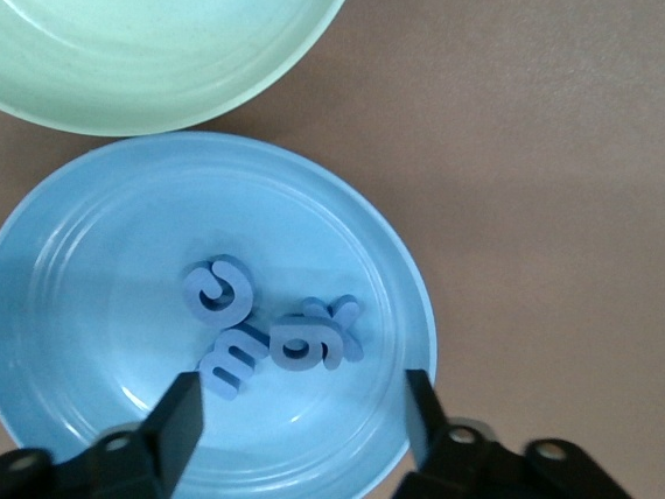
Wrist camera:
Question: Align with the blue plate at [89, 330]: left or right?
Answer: left

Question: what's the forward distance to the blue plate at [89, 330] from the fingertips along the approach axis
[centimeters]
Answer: 5.1

